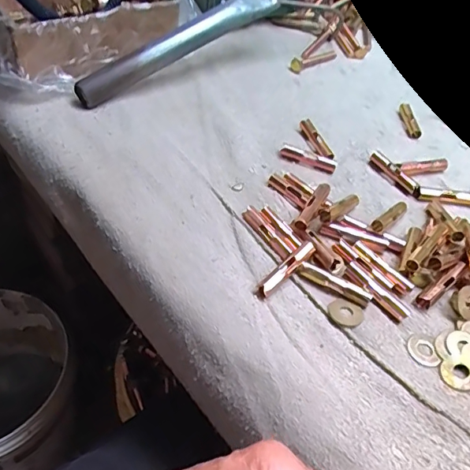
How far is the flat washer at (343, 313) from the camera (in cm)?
29.4
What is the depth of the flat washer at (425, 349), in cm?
28.4
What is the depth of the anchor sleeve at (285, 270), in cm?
30.4
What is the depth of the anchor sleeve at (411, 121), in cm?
45.3
